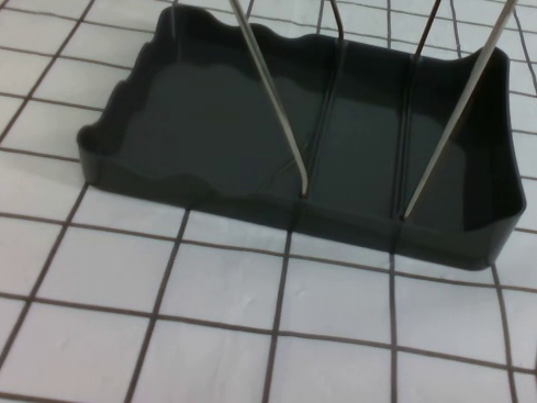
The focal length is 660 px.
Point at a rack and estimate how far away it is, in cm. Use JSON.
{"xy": [231, 119], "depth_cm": 36.7}
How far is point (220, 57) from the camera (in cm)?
40.6
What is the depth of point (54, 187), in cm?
31.3
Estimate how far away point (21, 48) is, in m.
0.383
